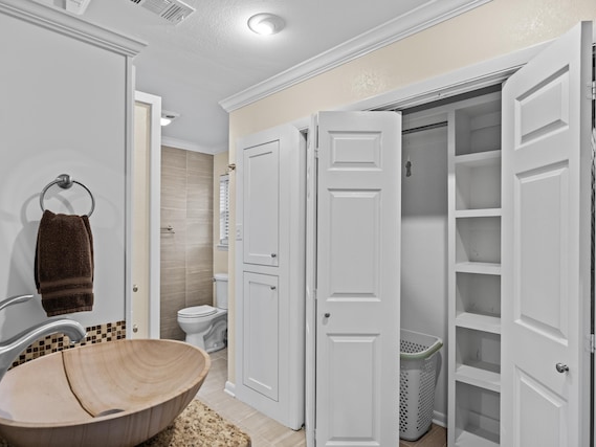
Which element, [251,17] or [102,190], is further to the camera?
[251,17]

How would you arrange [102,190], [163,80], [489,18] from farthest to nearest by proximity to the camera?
1. [163,80]
2. [489,18]
3. [102,190]

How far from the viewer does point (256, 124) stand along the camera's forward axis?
282 centimetres

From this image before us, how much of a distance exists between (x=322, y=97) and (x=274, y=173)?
2.01ft

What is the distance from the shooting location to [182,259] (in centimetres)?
421

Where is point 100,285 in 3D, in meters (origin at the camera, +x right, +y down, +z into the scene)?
(-0.67, 0.21, 1.16)

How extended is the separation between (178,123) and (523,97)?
10.0 ft

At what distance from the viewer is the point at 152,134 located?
2.04m

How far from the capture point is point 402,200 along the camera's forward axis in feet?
9.07

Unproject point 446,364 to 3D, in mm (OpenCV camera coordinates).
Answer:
(1080, 1028, 2509)

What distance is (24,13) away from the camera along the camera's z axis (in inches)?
39.7

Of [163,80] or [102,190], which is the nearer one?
[102,190]

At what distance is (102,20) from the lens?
5.97 feet

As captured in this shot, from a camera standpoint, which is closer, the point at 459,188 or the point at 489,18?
the point at 489,18

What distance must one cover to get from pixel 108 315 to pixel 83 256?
0.81ft

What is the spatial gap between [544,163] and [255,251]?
1.87m

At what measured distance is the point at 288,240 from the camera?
2.38 meters

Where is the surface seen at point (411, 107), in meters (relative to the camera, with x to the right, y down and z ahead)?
(0.66, -0.68, 2.02)

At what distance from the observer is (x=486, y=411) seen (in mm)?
2278

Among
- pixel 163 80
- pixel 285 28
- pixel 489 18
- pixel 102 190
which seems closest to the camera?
pixel 102 190

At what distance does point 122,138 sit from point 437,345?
2.25 meters

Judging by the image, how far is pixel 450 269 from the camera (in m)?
2.27

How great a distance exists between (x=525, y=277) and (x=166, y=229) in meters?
3.60
